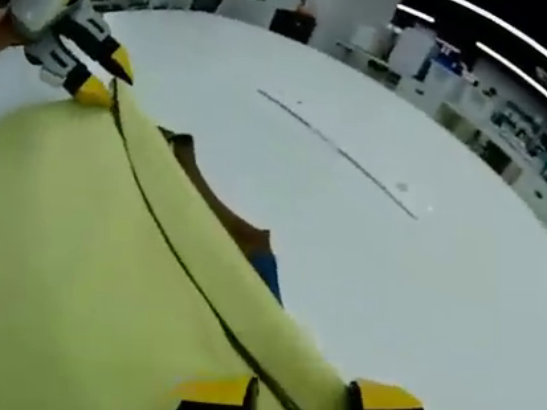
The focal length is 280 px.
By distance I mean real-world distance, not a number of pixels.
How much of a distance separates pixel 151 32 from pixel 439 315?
902 millimetres

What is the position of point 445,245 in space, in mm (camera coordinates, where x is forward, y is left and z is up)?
(241, -171, -35)

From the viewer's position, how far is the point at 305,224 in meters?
0.20

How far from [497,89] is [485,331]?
6690 mm

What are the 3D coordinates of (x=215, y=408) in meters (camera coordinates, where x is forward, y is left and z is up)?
(0.069, 0.020, -0.061)

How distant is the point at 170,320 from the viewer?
0.378ft

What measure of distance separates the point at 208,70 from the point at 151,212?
34.8cm

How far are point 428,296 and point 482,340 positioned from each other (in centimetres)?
6.7

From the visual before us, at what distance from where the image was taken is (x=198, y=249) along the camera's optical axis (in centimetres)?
14.8

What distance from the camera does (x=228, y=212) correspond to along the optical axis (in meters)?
0.18

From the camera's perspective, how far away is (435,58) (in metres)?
1.88

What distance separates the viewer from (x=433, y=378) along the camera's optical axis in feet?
0.42

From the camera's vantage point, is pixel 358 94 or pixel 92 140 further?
pixel 358 94

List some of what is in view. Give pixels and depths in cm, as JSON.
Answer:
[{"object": "blue strip", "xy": [268, 270], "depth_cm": 15.4}, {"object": "counter", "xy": [427, 241], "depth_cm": 23.4}, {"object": "template", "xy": [235, 221], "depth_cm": 17.8}, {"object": "garment", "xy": [69, 307], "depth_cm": 10.2}]

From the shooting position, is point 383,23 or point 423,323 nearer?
point 423,323

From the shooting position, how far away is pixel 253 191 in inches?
8.39

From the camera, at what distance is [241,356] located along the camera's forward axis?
4.34 inches

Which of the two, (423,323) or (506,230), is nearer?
(423,323)
